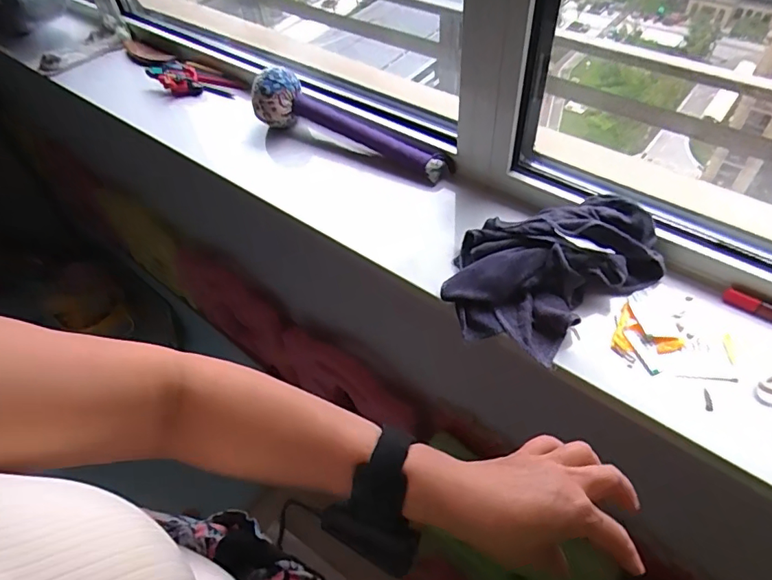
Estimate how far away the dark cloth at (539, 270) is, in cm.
53.2
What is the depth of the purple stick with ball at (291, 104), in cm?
68.9
